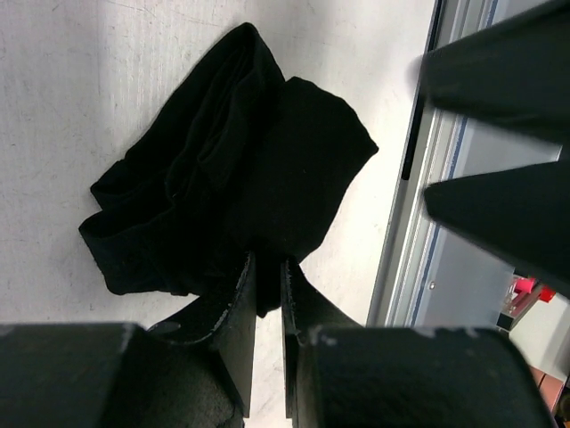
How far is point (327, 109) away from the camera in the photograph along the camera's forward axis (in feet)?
0.43

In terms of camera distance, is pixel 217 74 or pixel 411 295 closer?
pixel 217 74

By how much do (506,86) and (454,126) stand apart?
11.06 inches

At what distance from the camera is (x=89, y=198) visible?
12.6 centimetres

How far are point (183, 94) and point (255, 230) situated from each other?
6.0 cm

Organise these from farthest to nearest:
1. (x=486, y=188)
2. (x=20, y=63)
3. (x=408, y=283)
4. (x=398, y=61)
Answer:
1. (x=408, y=283)
2. (x=398, y=61)
3. (x=486, y=188)
4. (x=20, y=63)

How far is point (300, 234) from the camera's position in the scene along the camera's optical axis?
13.5 cm

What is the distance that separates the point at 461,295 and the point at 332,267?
1.100 feet

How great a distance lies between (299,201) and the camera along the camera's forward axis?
0.13 m

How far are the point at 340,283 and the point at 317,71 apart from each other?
148 mm

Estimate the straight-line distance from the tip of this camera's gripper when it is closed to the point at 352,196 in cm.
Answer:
10.7

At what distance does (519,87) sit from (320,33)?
0.13m

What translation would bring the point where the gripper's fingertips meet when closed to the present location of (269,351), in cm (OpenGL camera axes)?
(-0.4, -6.9, -7.6)

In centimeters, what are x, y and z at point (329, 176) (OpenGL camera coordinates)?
(1.8, 1.6, -13.6)

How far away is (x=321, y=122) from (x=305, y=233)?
1.67 inches

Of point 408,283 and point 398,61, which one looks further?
point 408,283

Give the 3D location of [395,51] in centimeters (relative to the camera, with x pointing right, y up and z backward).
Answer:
(7.3, 10.7, -22.4)

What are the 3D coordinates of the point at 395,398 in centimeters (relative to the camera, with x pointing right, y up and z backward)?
(0.9, -1.5, -2.9)

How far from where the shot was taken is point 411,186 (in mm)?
312

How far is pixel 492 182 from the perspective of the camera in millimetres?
124

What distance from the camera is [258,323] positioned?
0.21 metres

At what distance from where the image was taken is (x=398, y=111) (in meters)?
0.25

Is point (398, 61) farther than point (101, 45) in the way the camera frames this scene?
Yes

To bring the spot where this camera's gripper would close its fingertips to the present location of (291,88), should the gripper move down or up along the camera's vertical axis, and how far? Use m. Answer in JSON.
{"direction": "up", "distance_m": 0.067}

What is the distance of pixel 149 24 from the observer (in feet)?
0.40

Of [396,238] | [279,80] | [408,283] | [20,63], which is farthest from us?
[408,283]

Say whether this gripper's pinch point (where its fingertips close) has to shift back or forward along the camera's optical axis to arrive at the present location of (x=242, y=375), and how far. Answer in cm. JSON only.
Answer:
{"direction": "back", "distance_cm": 5.7}
